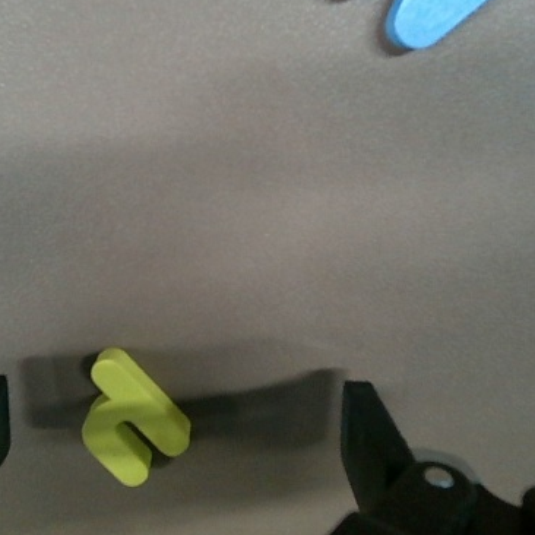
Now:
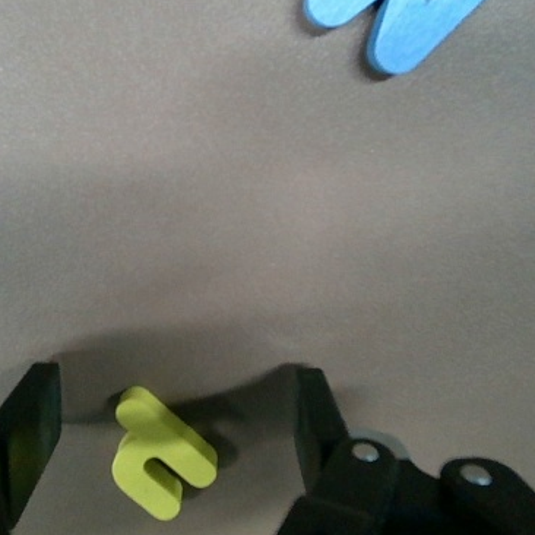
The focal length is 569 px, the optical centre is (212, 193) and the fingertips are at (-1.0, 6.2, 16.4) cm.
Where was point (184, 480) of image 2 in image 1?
[155, 447]
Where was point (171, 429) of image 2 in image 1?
[146, 393]
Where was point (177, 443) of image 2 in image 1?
[151, 408]
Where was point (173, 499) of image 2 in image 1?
[141, 465]
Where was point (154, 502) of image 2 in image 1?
[121, 466]
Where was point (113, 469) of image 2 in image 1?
[83, 430]
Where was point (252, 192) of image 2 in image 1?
[253, 159]
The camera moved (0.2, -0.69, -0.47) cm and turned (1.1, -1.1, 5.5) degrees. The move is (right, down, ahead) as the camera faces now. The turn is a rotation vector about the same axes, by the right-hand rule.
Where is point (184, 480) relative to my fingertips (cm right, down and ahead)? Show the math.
Same point in image 1: (155, 447)
Lens distortion: small, but the parallax is too slight for a reliable depth
Estimated depth ≈ 15.9 cm
Right of the camera = (x - centre x) * depth / focal length = (184 - 212) * 15.9 / 569 = -0.8 cm
Down from the camera = (y - centre y) * depth / focal length = (480 - 193) * 15.9 / 569 = 8.0 cm
Offset = (right, down, depth) - fingertips = (-0.8, 8.0, 15.9) - (-1.0, 6.2, 16.4) = (0.2, 1.8, -0.5) cm
Between the fingers? no
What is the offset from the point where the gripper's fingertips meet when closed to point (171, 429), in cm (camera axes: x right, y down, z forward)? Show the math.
Same point in image 1: (146, 393)
Lens distortion: small
Corrected for the turn = (146, 393) rotated by (-1.1, 1.1, -5.5) degrees = (177, 410)
Shift in y = 410 - 429 = -19 px
Pixels from centre = 410 - 193 = 217 px
Depth = (focal length * move down - pixels from centre * move ahead) / shift = (569 * (-0.69) - 217 * (-0.47)) / (-19) = (-392.61 - (-101.99)) / (-19) = -290.62 / (-19) = 15.3 cm
Right of the camera = (x - centre x) * depth / focal length = (171 - 212) * 15.3 / 569 = -1.1 cm
Down from the camera = (y - centre y) * depth / focal length = (429 - 193) * 15.3 / 569 = 6.3 cm
Offset = (right, down, depth) - fingertips = (-1.1, 6.3, 15.3) - (-1.0, 6.2, 16.4) = (-0.1, 0.1, -1.1) cm
Between the fingers? yes
